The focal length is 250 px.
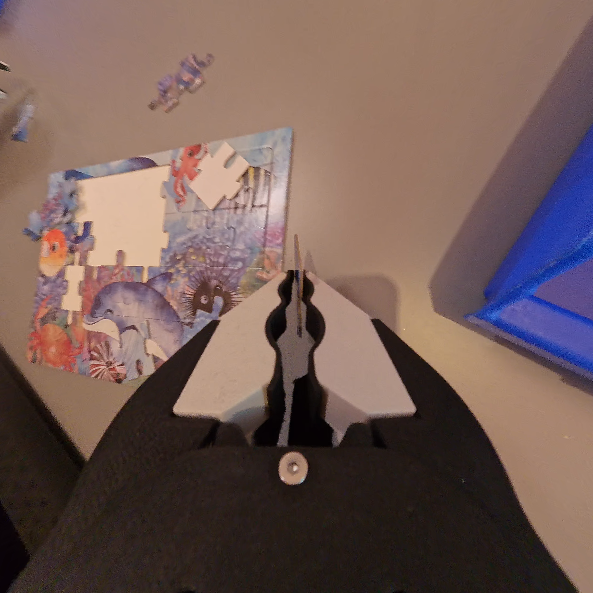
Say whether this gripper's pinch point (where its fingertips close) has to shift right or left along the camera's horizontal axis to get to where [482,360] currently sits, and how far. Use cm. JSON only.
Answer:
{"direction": "right", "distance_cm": 10.1}

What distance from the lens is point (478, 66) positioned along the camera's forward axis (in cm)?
14.7

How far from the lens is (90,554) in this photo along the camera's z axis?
39 mm

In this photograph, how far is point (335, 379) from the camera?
72 mm

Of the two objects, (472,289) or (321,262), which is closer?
(472,289)

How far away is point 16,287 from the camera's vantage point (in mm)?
298

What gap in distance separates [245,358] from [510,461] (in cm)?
15.2

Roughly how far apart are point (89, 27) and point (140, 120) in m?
0.17

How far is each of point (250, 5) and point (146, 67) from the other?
11.9 cm

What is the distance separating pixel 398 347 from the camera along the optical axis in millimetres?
83

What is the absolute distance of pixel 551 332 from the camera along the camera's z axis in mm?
88

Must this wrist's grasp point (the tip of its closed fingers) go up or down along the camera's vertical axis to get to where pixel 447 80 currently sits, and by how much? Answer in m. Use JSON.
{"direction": "up", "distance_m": 0.118}

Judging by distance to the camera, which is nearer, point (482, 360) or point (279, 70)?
point (482, 360)

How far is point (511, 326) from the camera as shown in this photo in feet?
0.30

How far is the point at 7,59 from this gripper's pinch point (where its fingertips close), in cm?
54.9

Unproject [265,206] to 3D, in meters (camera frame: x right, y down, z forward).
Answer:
(-0.023, -0.069, 0.190)

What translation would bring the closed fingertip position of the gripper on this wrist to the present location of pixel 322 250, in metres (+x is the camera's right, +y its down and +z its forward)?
(0.018, -0.017, 0.020)

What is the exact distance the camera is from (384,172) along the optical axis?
6.38 inches

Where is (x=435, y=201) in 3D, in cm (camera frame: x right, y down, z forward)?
(8.4, -5.7, 15.0)

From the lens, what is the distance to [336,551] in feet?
0.13

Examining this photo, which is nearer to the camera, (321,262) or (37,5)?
(321,262)

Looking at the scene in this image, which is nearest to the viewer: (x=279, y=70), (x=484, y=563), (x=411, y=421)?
(x=484, y=563)

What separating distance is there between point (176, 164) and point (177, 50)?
11.4cm

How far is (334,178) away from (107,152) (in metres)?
0.25

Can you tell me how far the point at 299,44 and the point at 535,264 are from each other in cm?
22.9

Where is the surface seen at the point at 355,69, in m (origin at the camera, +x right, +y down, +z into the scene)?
(0.041, -0.159, 0.174)

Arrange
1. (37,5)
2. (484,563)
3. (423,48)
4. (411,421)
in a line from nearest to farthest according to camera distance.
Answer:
(484,563) < (411,421) < (423,48) < (37,5)
